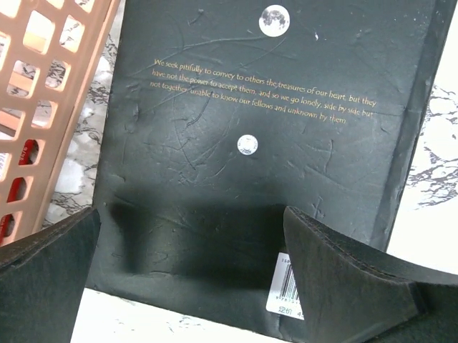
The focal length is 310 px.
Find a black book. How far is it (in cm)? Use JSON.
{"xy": [270, 92], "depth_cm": 14.8}
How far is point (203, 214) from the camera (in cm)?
15.6
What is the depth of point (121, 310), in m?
0.186
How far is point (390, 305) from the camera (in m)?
0.065
